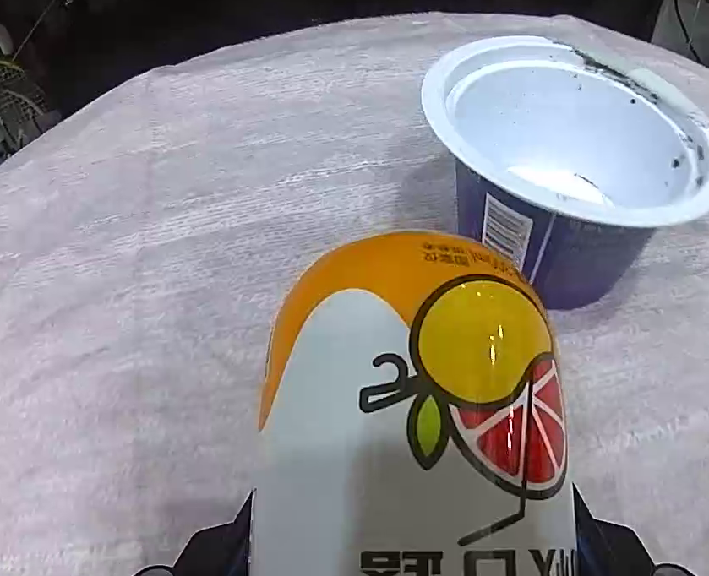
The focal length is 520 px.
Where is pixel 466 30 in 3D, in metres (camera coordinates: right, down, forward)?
(0.061, -0.154, 0.275)

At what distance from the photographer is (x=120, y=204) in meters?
0.204

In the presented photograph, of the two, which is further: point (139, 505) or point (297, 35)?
point (297, 35)

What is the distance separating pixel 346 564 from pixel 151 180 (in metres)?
0.191

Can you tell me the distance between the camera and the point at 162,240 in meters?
0.190

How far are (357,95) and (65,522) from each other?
8.37 inches

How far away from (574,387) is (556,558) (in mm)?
86

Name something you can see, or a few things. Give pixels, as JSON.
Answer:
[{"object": "empty purple yogurt cup", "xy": [570, 161]}]

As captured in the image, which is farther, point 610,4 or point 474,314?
point 610,4

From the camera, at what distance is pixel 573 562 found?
70mm

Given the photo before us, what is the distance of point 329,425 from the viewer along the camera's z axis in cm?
7.7

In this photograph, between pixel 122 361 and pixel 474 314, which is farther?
pixel 122 361

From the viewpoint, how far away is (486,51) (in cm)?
15.5

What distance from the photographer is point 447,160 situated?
0.675 feet

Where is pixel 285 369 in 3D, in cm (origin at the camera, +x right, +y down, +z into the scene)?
(-1.2, 1.4, 8.8)

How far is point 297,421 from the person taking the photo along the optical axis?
0.264 ft

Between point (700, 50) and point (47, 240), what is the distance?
1251mm

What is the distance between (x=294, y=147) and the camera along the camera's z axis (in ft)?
0.706
